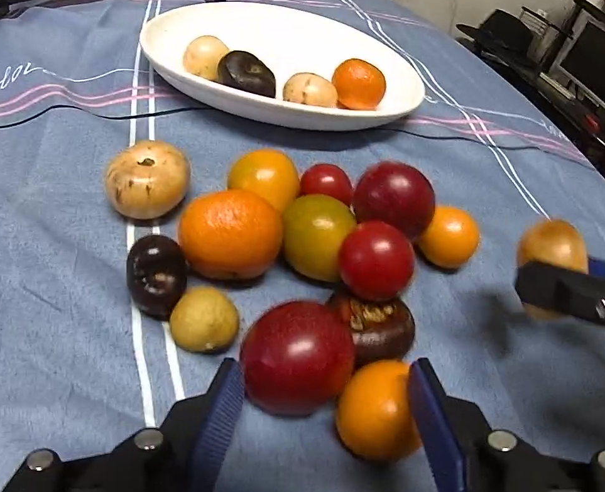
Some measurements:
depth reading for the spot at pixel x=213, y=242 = 0.15 m.
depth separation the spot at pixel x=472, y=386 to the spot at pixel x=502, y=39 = 0.90 m.
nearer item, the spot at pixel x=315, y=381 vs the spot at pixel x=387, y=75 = The spot at pixel x=315, y=381.
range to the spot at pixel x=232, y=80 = 0.25 m.
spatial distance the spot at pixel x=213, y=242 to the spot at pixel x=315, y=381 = 0.07 m.
